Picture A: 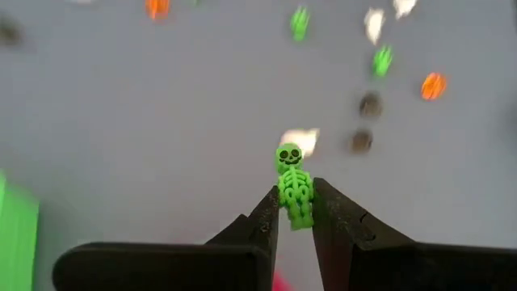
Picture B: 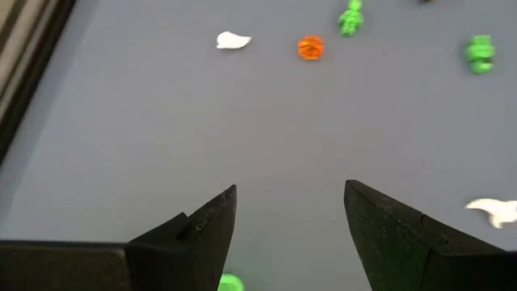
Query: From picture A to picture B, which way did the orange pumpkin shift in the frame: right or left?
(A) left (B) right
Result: (A)
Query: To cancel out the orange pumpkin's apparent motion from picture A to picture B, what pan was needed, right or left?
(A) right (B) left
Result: (B)
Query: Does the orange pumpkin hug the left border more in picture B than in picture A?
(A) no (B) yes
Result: (B)
